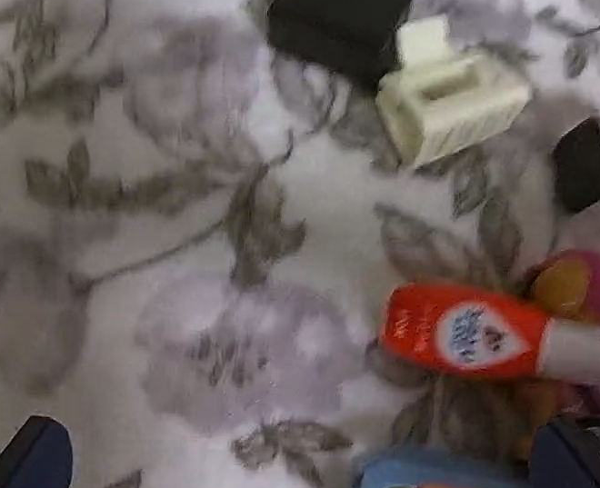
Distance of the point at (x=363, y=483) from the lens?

154mm

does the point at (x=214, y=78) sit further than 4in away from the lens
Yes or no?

yes

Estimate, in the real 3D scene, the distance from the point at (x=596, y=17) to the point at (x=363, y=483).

265mm

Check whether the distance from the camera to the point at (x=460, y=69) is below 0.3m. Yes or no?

yes

